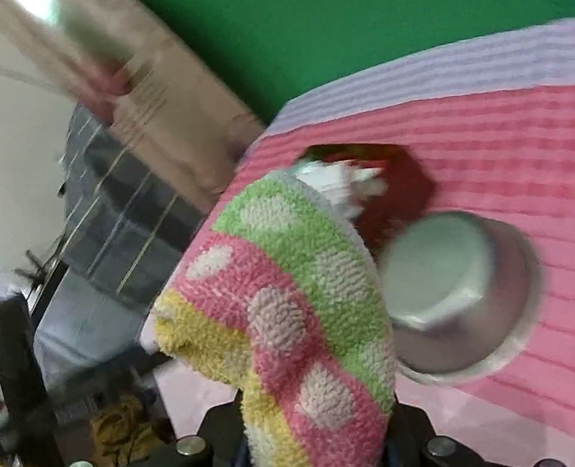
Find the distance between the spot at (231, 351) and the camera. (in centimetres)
9.3 cm
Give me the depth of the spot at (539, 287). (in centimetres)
19.3 cm
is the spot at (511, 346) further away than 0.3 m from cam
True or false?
false
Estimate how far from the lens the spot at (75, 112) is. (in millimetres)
1100 mm
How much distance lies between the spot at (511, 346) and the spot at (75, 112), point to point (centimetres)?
135.1 cm
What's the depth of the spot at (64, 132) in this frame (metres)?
1.280 m
